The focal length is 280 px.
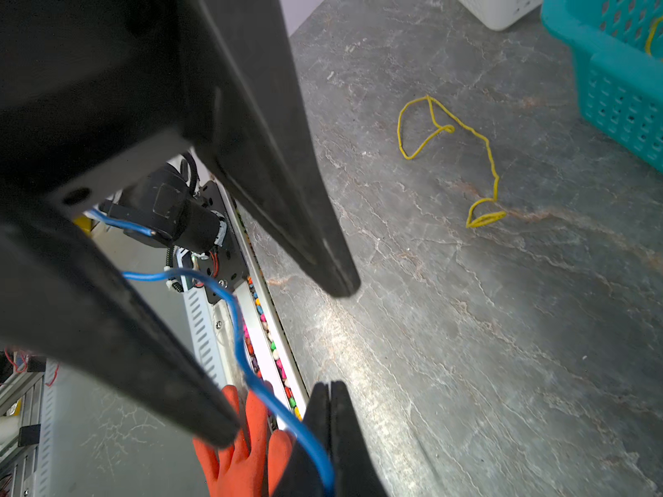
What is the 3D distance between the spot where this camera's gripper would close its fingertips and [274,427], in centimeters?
25.3

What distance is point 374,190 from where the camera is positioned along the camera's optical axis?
1.066 ft

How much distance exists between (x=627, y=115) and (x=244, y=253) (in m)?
0.40

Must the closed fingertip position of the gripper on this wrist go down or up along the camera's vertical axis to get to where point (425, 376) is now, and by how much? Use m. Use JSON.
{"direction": "down", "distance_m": 0.056}

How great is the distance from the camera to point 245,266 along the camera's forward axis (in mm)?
380

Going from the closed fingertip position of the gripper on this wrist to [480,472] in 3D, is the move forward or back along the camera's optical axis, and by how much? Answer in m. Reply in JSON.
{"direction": "forward", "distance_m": 0.118}

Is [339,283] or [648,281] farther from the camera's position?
[648,281]

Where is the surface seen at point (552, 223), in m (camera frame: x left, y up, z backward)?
(-0.185, 0.020, -0.236)

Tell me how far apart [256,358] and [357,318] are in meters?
0.14

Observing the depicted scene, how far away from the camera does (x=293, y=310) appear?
32.9 cm

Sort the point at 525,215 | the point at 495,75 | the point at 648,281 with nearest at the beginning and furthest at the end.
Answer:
the point at 648,281, the point at 525,215, the point at 495,75

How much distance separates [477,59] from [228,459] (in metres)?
0.48

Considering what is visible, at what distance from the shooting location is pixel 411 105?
335 mm

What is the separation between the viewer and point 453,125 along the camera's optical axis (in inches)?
11.94

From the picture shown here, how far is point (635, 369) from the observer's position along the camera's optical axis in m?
0.19

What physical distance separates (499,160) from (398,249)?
0.12 meters

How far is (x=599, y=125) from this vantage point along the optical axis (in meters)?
0.23

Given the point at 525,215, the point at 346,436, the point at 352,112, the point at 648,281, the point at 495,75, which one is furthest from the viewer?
the point at 352,112

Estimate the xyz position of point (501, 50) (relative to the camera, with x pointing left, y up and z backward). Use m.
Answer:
(-0.186, 0.204, -0.303)

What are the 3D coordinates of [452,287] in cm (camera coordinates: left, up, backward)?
(-11.0, -3.3, -25.8)

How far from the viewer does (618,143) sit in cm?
22.7

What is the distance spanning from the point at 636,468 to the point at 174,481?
1.398ft

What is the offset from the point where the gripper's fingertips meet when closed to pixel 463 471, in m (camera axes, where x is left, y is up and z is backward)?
(-0.102, -0.111, -0.122)

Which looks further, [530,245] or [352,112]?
[352,112]

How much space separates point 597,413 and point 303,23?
2.037ft

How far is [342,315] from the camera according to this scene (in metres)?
0.30

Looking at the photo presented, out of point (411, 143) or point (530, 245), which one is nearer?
point (530, 245)
